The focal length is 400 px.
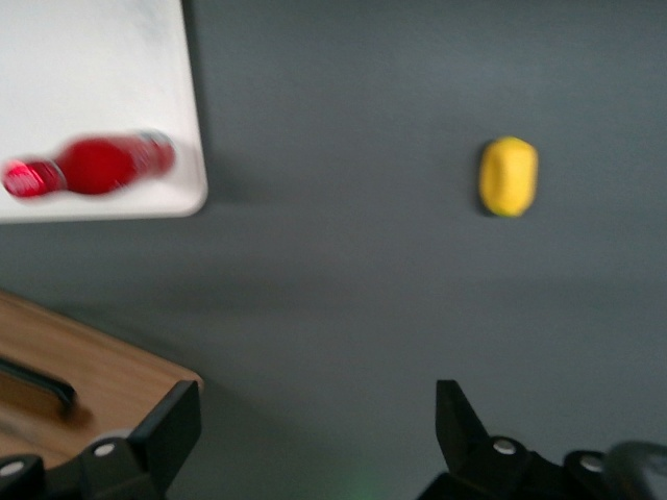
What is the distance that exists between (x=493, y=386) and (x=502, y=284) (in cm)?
14.2

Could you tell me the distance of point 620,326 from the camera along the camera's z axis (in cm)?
49.0

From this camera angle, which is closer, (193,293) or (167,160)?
(167,160)

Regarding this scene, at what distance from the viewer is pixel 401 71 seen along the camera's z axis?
1.317ft

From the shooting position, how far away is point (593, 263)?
0.465 meters

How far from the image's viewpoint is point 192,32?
15.37 inches

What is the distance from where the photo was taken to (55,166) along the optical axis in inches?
10.99

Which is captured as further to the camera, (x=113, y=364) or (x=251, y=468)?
(x=251, y=468)

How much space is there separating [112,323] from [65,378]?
4.16 inches

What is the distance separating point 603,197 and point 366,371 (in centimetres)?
34.0

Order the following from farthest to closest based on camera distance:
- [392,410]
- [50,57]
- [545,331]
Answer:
[392,410], [545,331], [50,57]

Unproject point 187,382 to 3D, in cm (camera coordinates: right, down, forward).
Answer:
(-5.2, 4.5, 13.7)

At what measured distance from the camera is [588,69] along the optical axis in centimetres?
40.1

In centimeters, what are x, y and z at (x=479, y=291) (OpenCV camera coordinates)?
(16.8, 4.8, 47.4)

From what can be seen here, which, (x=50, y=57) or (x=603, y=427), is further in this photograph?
(x=603, y=427)

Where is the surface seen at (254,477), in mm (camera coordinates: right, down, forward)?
(-116, 316, 555)

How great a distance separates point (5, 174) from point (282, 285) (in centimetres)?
27.5

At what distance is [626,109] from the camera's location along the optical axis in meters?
0.413

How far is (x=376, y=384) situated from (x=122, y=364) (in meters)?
0.298

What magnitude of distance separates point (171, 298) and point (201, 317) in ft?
0.136

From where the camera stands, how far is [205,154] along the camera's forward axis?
1.395ft

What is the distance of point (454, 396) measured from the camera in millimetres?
123

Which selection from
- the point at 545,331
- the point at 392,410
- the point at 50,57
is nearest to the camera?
the point at 50,57
